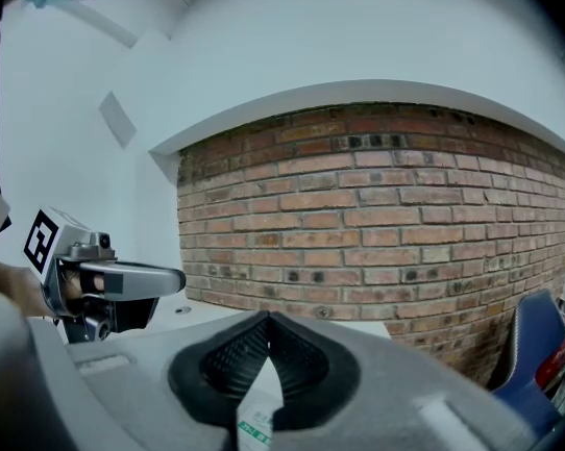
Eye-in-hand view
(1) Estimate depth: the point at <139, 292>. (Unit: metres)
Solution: The depth is 0.104 metres.
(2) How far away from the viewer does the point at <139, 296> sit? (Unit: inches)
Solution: Roughly 4.1 inches from the viewpoint.
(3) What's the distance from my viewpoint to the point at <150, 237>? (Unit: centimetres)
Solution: The camera is 50.9 centimetres from the point at <150, 237>.
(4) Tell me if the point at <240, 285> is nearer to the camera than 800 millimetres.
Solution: Yes
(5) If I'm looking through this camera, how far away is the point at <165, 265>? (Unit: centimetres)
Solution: The point at <165, 265> sits about 55.5 centimetres away.
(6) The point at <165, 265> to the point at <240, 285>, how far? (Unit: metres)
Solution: About 0.351 metres apart.
